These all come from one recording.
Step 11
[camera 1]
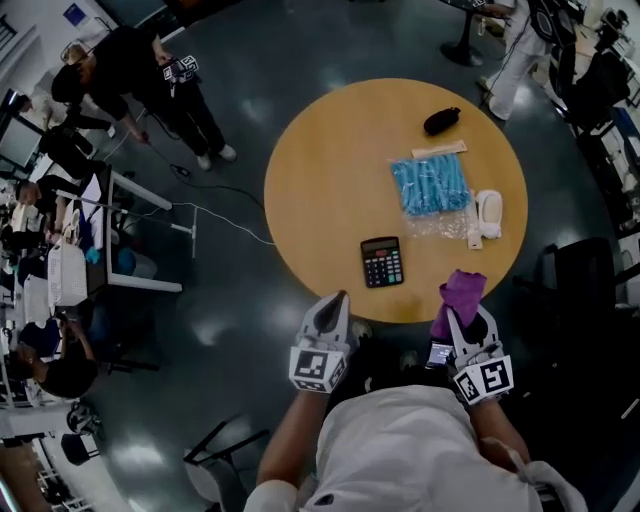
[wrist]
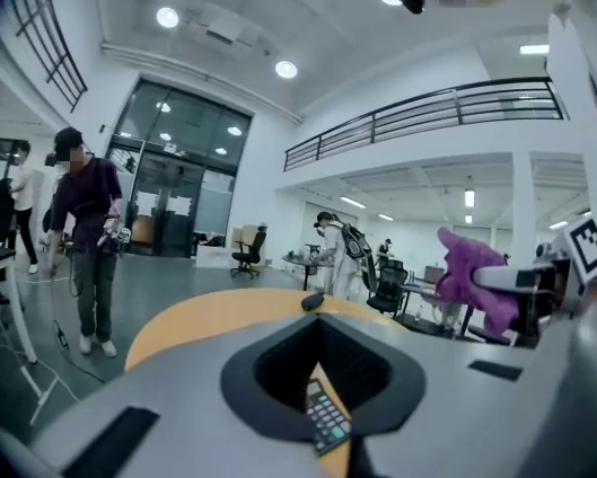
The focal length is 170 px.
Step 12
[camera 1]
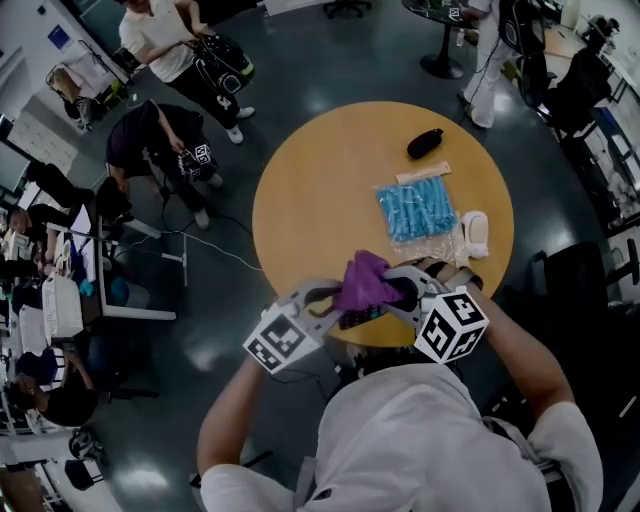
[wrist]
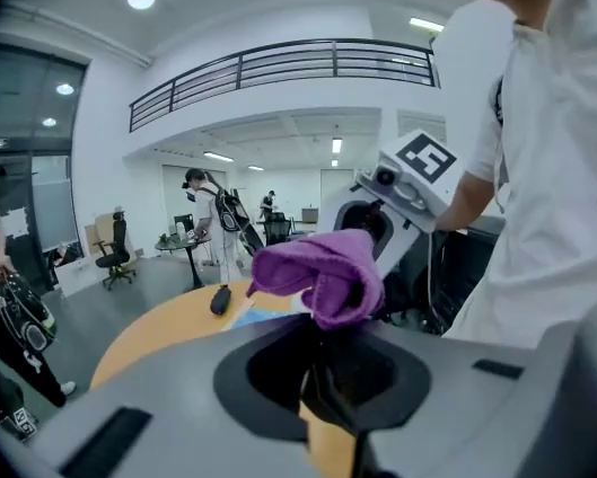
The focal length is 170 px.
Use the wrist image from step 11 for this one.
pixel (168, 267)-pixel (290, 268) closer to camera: pixel (168, 267)
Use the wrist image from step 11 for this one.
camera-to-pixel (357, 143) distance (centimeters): 289
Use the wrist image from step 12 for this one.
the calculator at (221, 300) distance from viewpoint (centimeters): 67
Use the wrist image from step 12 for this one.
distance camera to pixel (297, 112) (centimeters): 201
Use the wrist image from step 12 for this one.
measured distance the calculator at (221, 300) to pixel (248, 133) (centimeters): 352
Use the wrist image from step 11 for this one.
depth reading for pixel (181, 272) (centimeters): 301
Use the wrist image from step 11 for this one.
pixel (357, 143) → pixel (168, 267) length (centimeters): 452
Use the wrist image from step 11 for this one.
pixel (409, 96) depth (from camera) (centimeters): 200
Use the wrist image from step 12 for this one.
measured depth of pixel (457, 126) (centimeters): 134
